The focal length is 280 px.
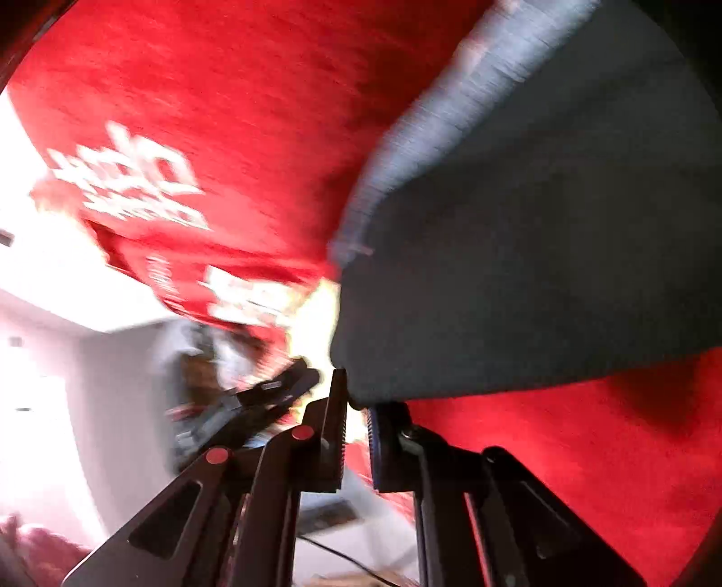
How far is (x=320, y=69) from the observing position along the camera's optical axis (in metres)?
0.134

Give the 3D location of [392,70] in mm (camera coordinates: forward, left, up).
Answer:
(134, -25, 158)

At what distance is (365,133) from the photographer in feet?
0.641

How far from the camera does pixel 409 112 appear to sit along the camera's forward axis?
0.563 feet

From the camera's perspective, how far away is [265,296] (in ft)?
2.182

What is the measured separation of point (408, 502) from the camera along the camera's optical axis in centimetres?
31.6

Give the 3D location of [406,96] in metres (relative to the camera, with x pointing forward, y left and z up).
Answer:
(0.157, -0.038, 0.153)

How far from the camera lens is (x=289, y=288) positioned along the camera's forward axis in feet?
2.050

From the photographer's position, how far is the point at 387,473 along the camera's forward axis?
0.233 feet

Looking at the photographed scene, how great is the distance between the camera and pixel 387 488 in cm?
6.9

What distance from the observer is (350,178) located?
0.252 m

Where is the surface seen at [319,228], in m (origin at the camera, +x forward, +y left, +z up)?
(0.342, 0.046, 0.101)
